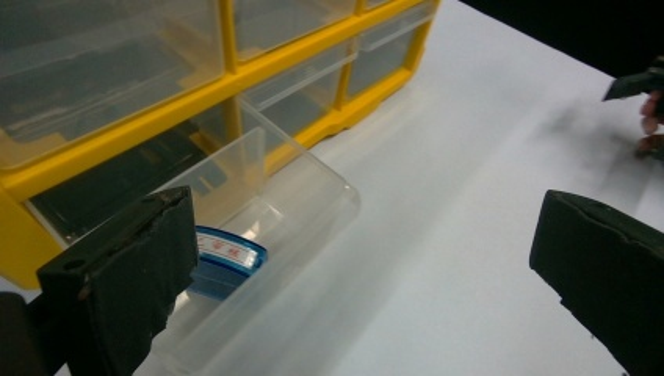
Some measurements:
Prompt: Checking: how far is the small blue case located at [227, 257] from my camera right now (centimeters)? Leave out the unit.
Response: 17

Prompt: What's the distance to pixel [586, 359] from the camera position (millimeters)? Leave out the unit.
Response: 255

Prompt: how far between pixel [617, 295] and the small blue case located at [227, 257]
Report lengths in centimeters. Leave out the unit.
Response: 15

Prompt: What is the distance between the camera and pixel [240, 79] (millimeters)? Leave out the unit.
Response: 200

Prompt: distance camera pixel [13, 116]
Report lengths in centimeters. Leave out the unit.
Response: 13

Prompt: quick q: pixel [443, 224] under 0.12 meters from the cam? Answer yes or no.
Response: No

